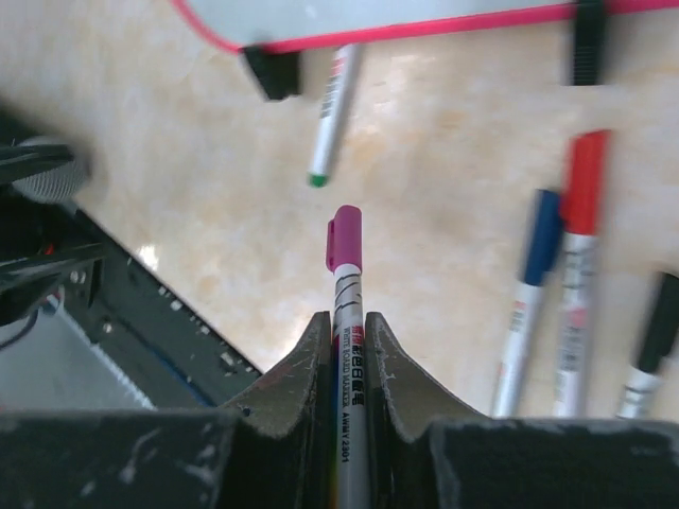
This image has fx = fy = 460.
- How far is pixel (556, 230) to pixel (673, 36)? Answer in mm. Just the number.
= 81
- Of pixel (550, 397) and pixel (52, 243), which one is farther from the camera?
= pixel (52, 243)
- Assess if pixel (556, 230) is at a larger distance from the camera than pixel (195, 210).
= No
